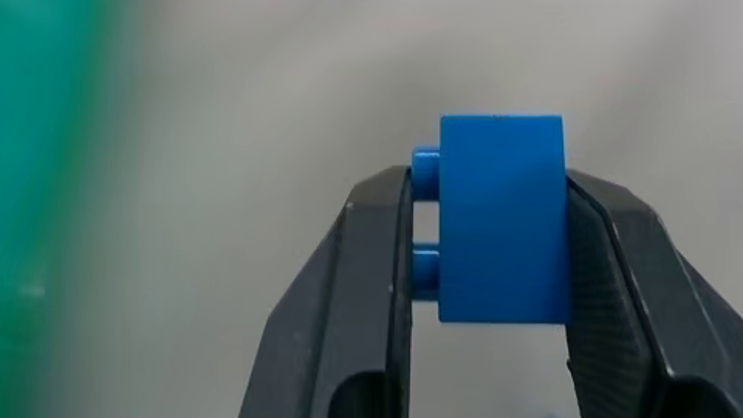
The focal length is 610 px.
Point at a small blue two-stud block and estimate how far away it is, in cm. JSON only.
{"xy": [497, 262], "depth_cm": 8.6}
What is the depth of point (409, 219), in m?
0.081
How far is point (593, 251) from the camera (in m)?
0.074
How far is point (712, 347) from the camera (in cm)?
6.1
